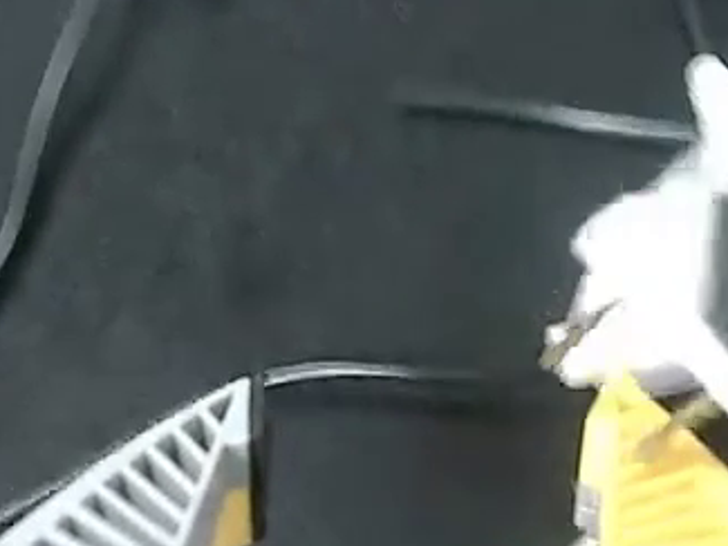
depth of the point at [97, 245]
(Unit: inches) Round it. 9 in.
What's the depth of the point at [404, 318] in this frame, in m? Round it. 0.22 m.
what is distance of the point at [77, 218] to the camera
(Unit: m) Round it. 0.23 m.
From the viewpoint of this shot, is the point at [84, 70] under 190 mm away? No.
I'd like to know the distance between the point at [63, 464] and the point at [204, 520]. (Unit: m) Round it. 0.11 m.
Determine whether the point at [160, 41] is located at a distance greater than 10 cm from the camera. Yes.
